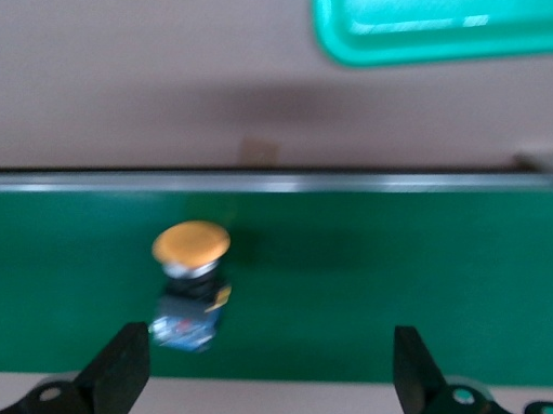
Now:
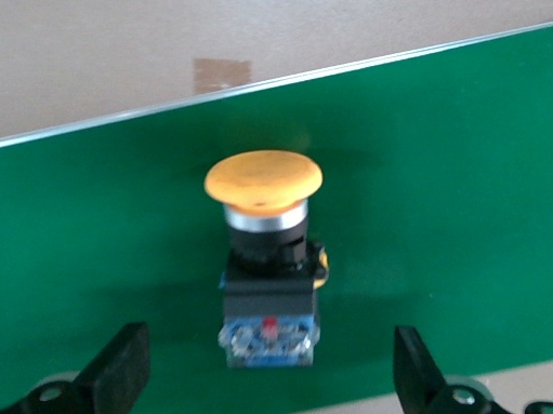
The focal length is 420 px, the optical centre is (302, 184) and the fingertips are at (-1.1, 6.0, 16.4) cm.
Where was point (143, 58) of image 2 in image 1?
[207, 131]
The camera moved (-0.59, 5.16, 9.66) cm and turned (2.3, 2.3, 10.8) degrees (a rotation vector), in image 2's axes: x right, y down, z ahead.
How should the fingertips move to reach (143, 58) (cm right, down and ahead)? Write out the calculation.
Same point in image 1: (207, 131)
Lens distortion: small
Without the rotation = (207, 131) rotated by (-2.3, -2.3, -10.8) degrees = (183, 168)
Disparity in y = 168 − 58 = 110 px
Pixels from centre = 168 − 184 = -16 px
Depth = (focal length × move down − pixels from centre × move ahead) / disparity = (420 × 5.16 − (-16) × 9.66) / 110 = (2167.2 − (-154.56)) / 110 = 2321.76 / 110 = 21.1 cm
Right of the camera = (x − centre x) × depth / focal length = (143 − 302) × 21.1 / 420 = -8.0 cm
Down from the camera = (y − centre y) × depth / focal length = (58 − 184) × 21.1 / 420 = -6.3 cm
From the fingertips = (right, down, depth) − fingertips = (-8.0, -6.3, 21.1) − (-1.1, 6.0, 16.4) = (-6.9, -12.3, 4.7) cm
Is that point where the fingertips would close? no
